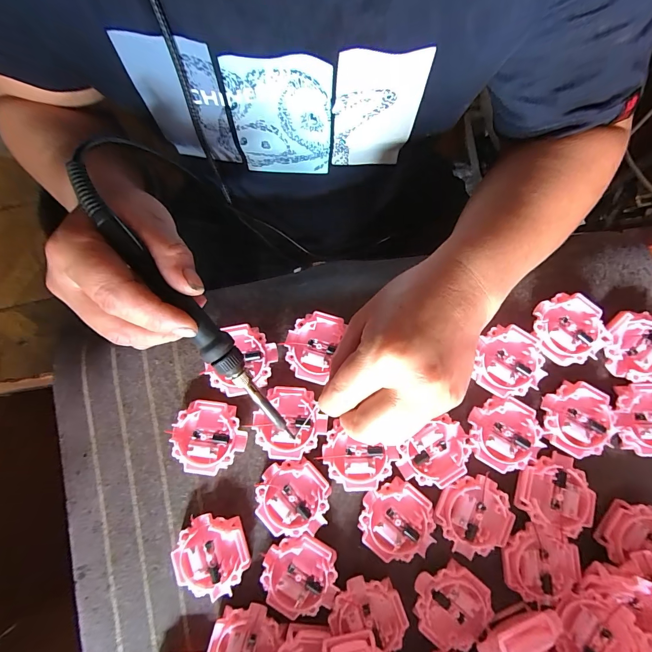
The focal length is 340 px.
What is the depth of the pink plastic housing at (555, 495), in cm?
24.7
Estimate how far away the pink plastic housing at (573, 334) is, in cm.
26.2
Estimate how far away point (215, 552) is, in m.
0.243
